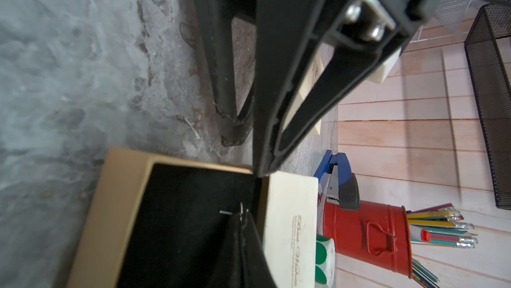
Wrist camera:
<question>What is the Euclidean distance from the gripper fingertips to the small silver earring @ [226, 212]? Use a full sentence.</question>
<answer>Measured from the fingertips, the small silver earring @ [226, 212] is 1 cm away.</answer>
